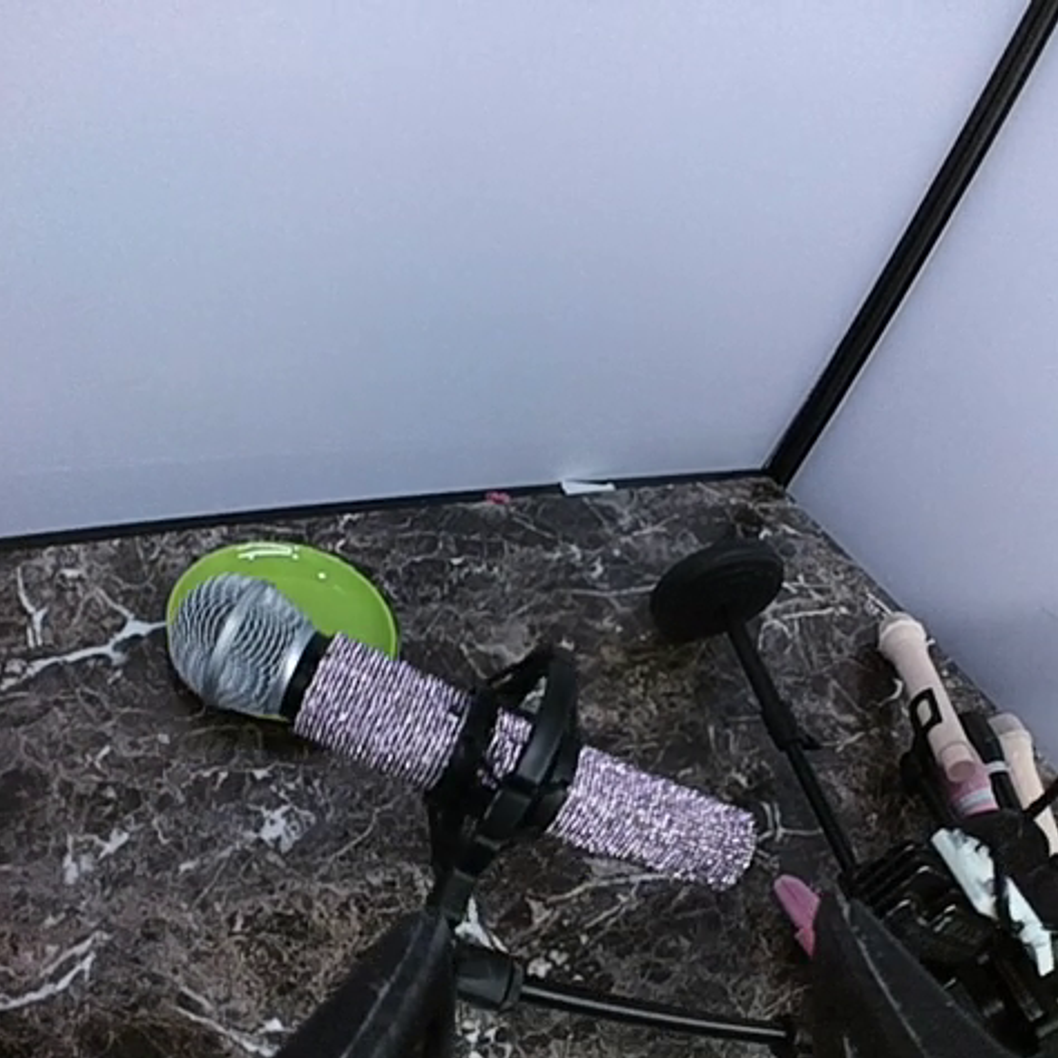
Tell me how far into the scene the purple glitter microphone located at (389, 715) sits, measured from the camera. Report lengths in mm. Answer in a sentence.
From where the picture was taken, the purple glitter microphone located at (389, 715) is about 256 millimeters away.
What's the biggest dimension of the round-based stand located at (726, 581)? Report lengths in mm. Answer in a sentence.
A ruler laid along the round-based stand located at (726, 581) would read about 108 millimeters.
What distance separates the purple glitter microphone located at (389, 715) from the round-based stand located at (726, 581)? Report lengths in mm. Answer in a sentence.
The distance separating the purple glitter microphone located at (389, 715) and the round-based stand located at (726, 581) is roughly 363 millimeters.
